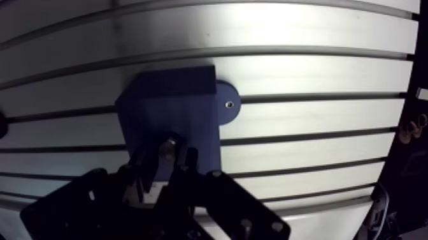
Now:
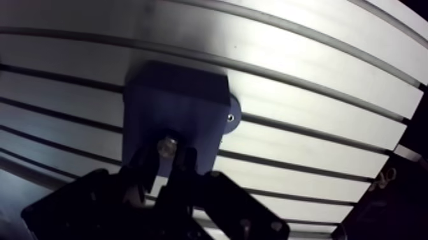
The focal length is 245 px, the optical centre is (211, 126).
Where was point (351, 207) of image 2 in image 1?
[383, 162]
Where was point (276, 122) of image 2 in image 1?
[276, 96]
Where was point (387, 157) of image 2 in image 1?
[403, 100]
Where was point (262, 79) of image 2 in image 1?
[246, 58]
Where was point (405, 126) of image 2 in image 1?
[411, 62]
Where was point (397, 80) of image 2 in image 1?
[385, 18]
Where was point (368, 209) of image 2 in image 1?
[411, 161]
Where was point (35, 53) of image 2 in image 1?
[33, 99]
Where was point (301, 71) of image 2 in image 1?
[282, 37]
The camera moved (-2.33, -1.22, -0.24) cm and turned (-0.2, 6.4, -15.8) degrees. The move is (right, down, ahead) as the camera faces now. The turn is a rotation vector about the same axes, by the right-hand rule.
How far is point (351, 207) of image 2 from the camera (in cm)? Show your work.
Match in image 1: (383, 162)
Lens distortion: too large to triangulate
Depth by eye ~ 31.7 cm
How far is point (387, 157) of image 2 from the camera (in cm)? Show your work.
Match in image 1: (403, 100)
Lens distortion: too large to triangulate
Depth by eye ~ 26.8 cm
